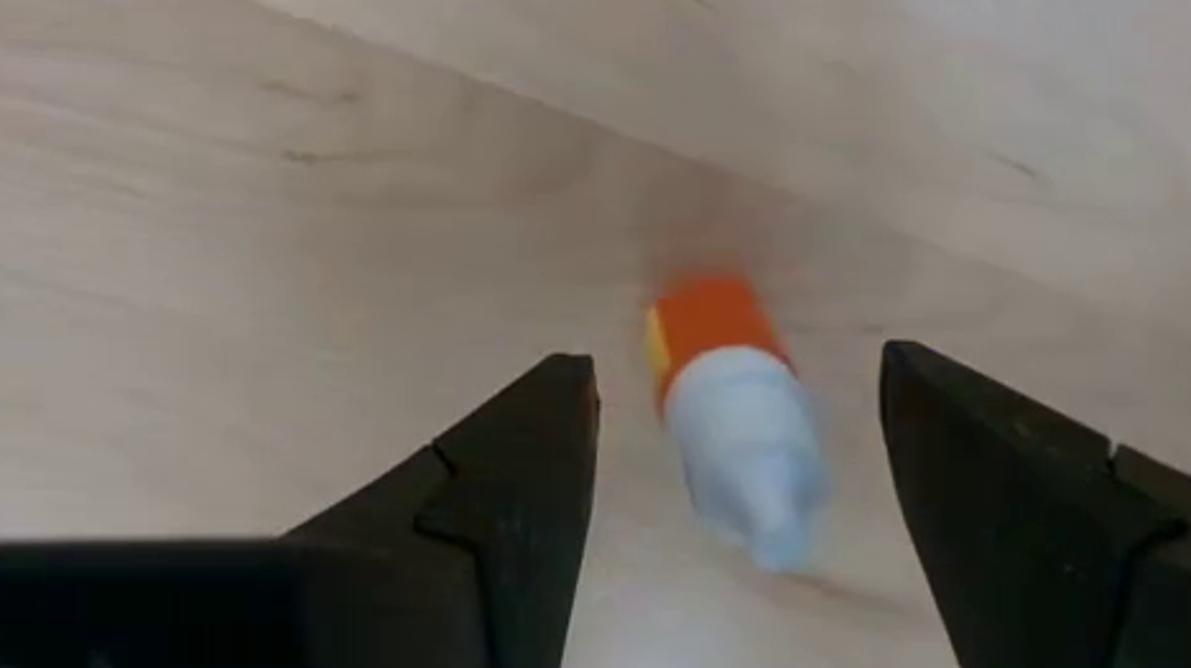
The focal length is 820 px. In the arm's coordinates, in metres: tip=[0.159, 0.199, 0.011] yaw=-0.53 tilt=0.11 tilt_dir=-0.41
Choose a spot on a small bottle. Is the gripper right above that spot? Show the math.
Small bottle: at (733, 414)
Spot straight below the gripper: (743, 370)
Offset right in the picture ≈ -0.005 m
Offset up in the picture ≈ 0.004 m
Picture right, in the arm's axes = (cos(yaw), sin(yaw)) = (cos(-0.53), sin(-0.53)) = (0.863, -0.506)
Picture up, in the arm's axes = (-sin(yaw), cos(yaw)) = (0.506, 0.863)
Move = offset right × picture right + offset up × picture up = -0.005 × (0.863, -0.506) + 0.004 × (0.506, 0.863) = (-0.002, 0.006) m
Goal = tip + move = (0.159, 0.199) + (-0.002, 0.006) = (0.157, 0.205) m
Distance to move = √((-0.002)² + 0.006²) = 0.006 m
Lined up (within 0.02 m)? 0.006 < 0.02, so yes
